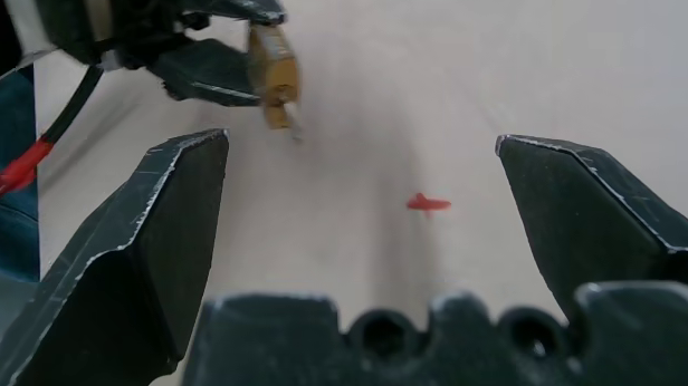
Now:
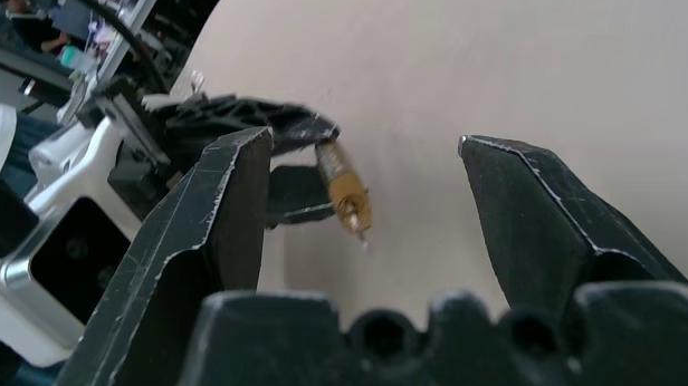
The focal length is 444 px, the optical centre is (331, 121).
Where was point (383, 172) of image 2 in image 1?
[338, 55]
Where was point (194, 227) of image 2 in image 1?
on the gripper
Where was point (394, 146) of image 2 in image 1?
[356, 36]
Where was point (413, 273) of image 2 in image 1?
[348, 139]
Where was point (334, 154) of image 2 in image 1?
moved
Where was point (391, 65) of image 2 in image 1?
out of view
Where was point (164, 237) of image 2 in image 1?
on the gripper
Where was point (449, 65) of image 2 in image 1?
out of view
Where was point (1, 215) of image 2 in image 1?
out of view
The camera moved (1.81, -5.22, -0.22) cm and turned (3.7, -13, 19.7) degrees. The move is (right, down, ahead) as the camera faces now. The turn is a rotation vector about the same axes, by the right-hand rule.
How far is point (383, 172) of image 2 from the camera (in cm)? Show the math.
Same point in image 1: (338, 55)
Lens distortion: small
Corrected for the turn = (338, 55) rotated by (-3.7, 13, -19.7) degrees = (420, 67)
Parallax in y = 67 - 172 = -105 px
Pixels from centre = 67 - 121 = -54 px
Depth = (focal length × move down - pixels from centre × move ahead) / parallax = (444 × (-5.22) - (-54) × (-0.22)) / (-105) = (-2317.68 - 11.88) / (-105) = -2329.56 / (-105) = 22.2 cm
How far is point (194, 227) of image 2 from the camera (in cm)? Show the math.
Same point in image 1: it moves with the camera, so can't triangulate
Depth by eye ≈ 6.5 cm
